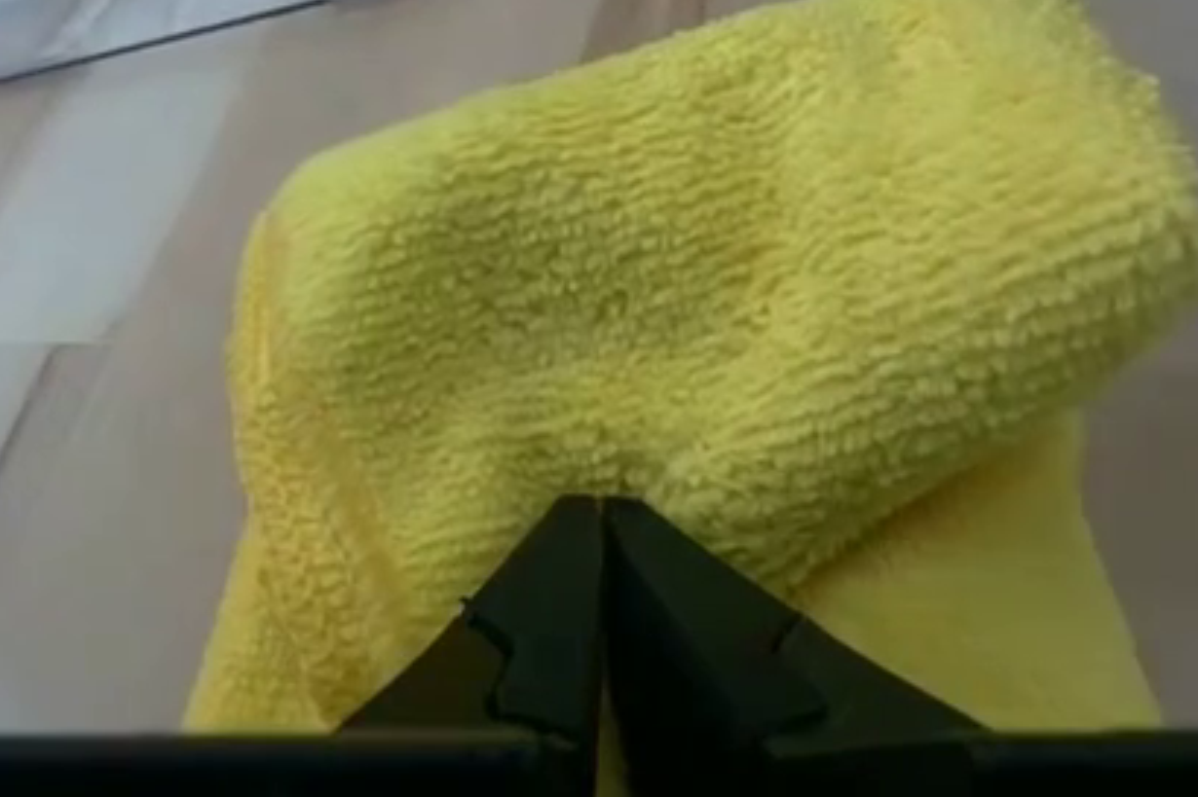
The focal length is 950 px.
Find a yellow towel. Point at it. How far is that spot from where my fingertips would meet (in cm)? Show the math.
Where the fingertips would meet: pixel (601, 538), depth ≈ 11.0 cm
Yellow towel: pixel (743, 278), depth ≈ 10.1 cm
Forward = object depth - fingertip depth = 10.1 - 11.0 = -0.9 cm
Right of the fingertips ≈ 1.4 cm
Down from the fingertips ≈ -2.9 cm
Distance = √(forward² + right² + down²) = √((-0.9)² + 1.4² + (-2.9)²) = 3.3 cm
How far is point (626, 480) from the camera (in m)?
0.102
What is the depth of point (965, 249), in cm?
8.8
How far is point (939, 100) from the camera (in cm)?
9.6
